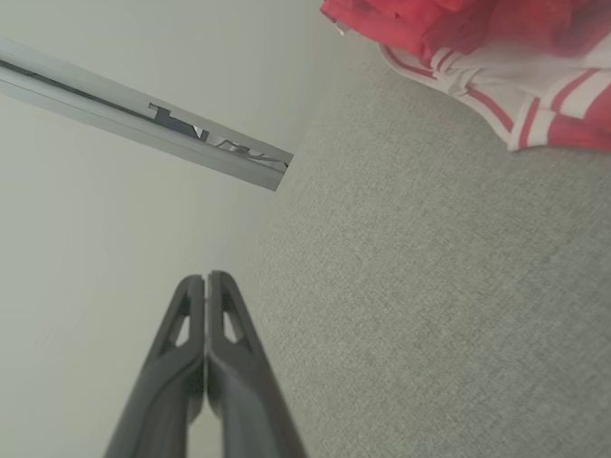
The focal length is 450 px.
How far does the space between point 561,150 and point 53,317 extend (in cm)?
79.2

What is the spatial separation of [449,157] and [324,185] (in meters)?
0.113

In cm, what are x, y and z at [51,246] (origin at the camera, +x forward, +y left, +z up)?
(69.3, 43.1, -2.8)

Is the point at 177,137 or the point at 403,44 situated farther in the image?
the point at 177,137

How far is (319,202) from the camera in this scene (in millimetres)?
346

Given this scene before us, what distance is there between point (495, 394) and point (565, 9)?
0.492ft

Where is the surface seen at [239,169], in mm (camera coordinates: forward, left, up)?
(748, 112, 101)

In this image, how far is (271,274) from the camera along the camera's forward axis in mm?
370

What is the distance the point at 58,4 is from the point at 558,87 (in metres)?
0.640

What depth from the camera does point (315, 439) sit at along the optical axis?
235mm

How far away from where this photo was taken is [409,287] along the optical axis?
0.233m

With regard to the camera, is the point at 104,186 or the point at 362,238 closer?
the point at 362,238

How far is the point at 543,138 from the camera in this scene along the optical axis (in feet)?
0.698

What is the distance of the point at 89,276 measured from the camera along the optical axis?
28.74 inches

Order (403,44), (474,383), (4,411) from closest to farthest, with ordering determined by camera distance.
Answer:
(474,383), (403,44), (4,411)

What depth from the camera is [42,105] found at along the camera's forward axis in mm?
611

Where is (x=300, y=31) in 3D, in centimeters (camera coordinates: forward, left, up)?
(69.4, 1.0, 29.7)

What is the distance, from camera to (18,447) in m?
0.798

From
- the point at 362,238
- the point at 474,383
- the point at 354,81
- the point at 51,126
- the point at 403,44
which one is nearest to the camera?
the point at 474,383

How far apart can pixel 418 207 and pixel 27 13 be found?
2.053ft

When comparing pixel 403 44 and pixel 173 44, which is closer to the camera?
pixel 403 44

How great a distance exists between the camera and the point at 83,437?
838mm

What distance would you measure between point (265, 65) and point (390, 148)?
0.460 meters
